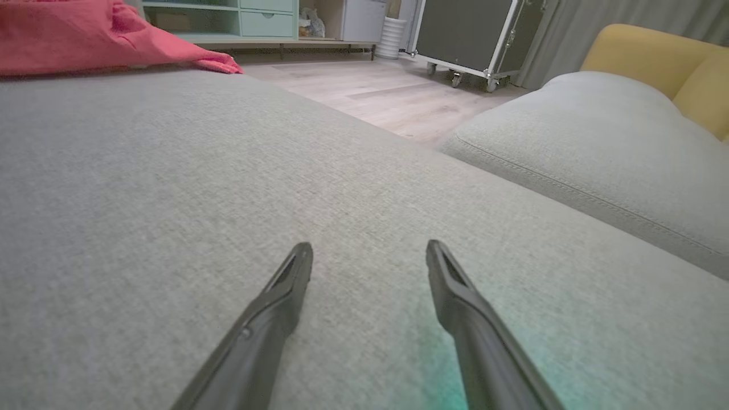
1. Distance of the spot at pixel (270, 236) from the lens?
~4.9 inches
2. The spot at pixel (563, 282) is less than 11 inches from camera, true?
yes
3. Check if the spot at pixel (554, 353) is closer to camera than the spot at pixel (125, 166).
yes
